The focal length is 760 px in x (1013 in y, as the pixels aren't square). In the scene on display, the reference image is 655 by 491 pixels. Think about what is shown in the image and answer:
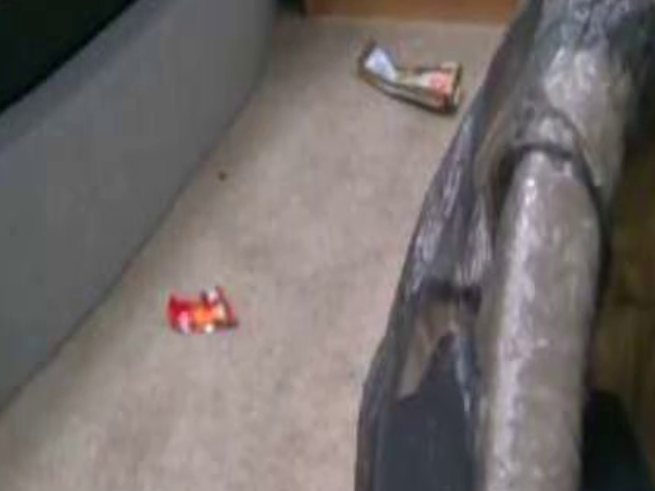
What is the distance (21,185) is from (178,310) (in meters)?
0.188

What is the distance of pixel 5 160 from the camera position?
767 mm

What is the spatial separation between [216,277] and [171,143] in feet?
0.575

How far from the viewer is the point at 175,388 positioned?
0.798 m

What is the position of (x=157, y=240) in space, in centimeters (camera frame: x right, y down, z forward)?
(-20.6, -0.2, 97.4)

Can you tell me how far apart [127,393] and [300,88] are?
0.540 metres

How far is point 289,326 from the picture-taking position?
84.9 cm

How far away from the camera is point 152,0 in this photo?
98.2cm

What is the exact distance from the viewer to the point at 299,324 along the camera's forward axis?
847 mm

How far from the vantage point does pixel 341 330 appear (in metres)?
0.831

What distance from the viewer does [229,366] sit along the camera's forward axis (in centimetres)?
81.4

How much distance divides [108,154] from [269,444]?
0.342 metres

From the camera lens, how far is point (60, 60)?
0.851 meters

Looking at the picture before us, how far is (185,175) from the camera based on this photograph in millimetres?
1057

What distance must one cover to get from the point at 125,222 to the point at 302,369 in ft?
0.927

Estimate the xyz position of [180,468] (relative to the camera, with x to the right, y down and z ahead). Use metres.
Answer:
(-0.134, 0.155, 0.710)

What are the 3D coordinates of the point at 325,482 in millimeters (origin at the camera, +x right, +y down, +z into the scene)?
(-2, 160, 681)

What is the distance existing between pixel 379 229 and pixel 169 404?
1.035 feet
